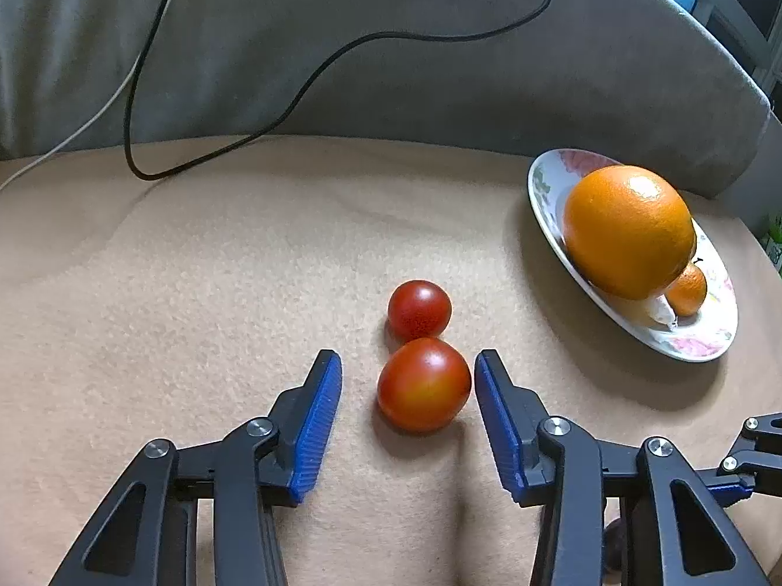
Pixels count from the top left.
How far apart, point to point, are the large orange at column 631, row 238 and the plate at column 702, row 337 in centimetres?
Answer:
10.4 centimetres
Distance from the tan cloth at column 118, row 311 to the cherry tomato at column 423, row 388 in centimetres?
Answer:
13.2 centimetres
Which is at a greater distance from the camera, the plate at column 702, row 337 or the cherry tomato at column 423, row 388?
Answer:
The plate
